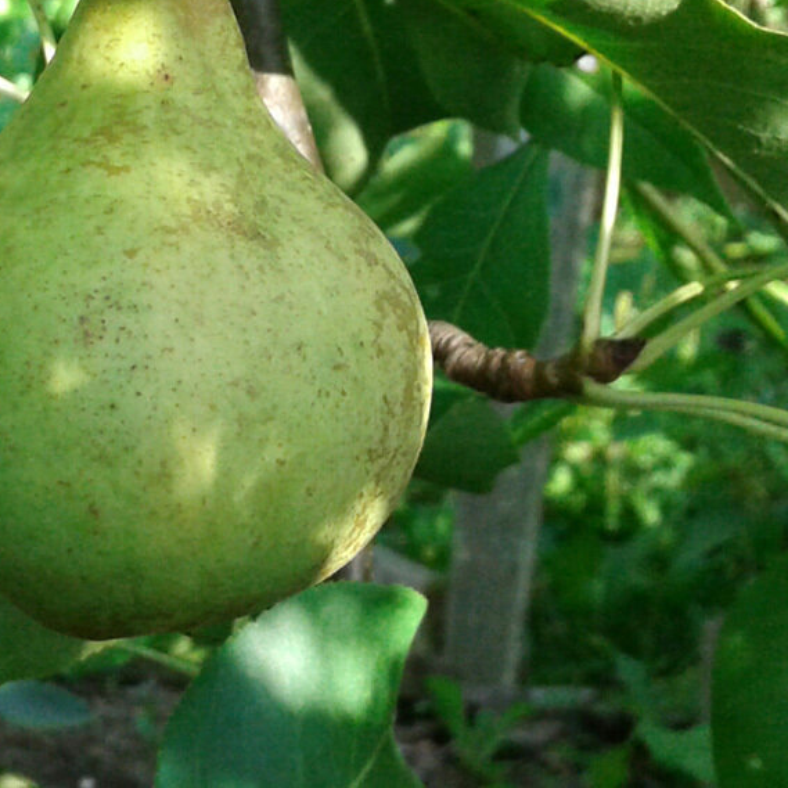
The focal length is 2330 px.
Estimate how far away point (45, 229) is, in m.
0.299
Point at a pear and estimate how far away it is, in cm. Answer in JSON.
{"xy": [153, 334], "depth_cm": 29.0}
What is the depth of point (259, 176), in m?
0.310
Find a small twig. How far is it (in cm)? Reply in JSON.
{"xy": [525, 364], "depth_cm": 37.0}
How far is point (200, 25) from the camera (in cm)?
32.6
